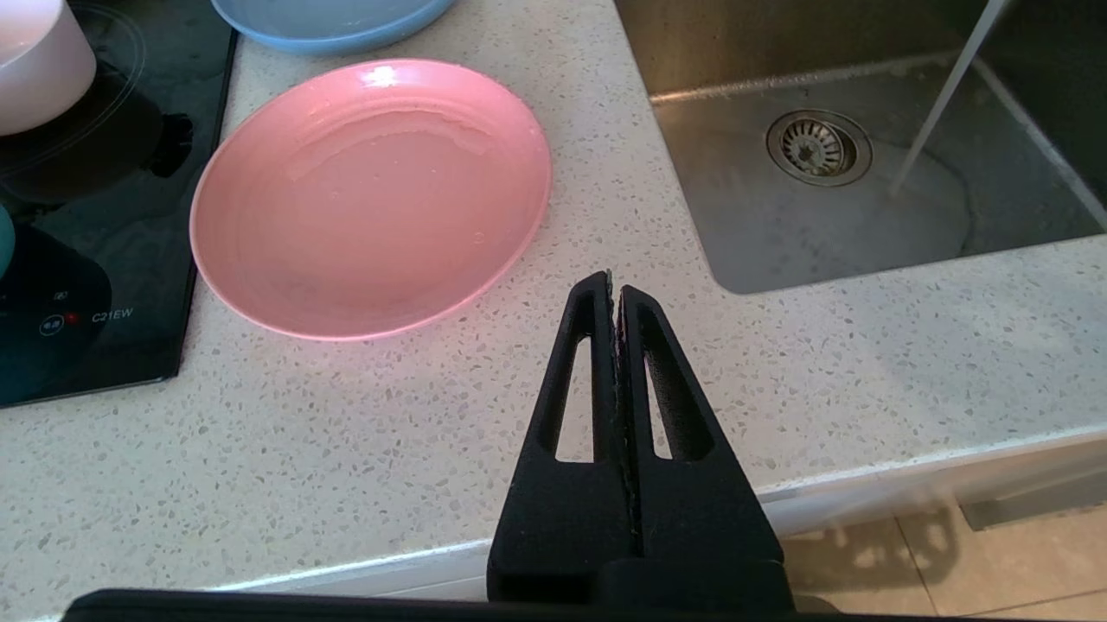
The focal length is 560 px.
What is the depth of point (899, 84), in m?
0.668
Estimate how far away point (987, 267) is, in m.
0.303
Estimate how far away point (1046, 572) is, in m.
0.865
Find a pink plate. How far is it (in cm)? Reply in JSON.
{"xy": [373, 193], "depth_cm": 34.5}
